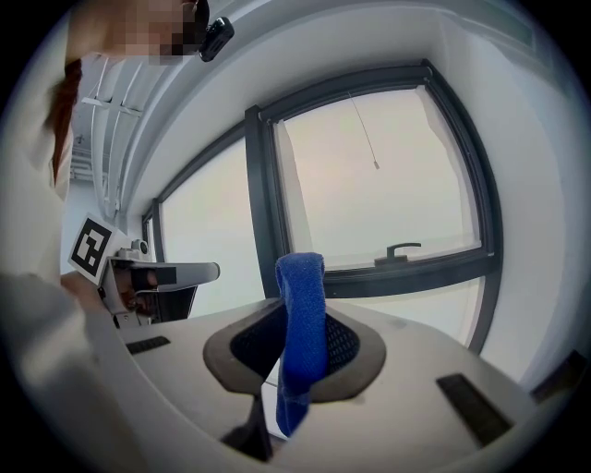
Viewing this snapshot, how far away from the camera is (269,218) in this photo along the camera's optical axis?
1.795ft

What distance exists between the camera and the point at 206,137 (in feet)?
2.17

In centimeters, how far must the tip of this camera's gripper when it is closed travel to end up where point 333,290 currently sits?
43.7

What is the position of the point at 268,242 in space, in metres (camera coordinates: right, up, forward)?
(-0.117, -0.038, 0.539)

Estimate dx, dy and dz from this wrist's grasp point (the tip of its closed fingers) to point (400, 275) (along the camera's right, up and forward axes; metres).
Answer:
(0.343, -0.089, 0.280)

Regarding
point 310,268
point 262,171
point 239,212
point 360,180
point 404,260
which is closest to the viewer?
point 310,268

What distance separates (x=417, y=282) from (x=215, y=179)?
1.15 meters

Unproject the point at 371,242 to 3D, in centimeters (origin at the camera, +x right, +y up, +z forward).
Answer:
(27.9, -3.7, 49.0)

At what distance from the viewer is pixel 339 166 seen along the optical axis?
0.52 m

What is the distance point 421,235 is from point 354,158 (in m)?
0.39

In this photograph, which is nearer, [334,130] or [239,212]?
[334,130]

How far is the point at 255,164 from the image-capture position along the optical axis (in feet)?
1.80

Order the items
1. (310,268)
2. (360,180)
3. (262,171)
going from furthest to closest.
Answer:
(262,171)
(360,180)
(310,268)

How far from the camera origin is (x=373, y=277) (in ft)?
1.38

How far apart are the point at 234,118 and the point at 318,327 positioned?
0.93m

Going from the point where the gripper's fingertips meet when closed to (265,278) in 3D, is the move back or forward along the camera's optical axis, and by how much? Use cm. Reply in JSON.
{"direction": "forward", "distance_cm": 44.4}

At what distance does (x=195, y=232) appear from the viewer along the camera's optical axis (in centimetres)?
92.8

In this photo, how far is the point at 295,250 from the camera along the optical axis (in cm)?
61.6

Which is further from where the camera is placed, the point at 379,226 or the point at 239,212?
the point at 239,212

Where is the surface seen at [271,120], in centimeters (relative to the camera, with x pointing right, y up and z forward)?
(-12.5, 53.6, 55.2)

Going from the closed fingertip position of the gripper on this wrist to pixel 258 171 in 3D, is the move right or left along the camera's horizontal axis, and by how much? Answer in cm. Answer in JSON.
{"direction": "left", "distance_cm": 16.1}

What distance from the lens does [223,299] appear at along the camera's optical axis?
827 mm

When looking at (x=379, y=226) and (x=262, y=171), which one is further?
(x=262, y=171)

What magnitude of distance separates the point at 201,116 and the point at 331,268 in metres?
0.97

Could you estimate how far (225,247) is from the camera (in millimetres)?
774

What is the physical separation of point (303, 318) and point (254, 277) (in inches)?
27.41

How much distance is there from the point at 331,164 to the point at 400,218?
34.0cm
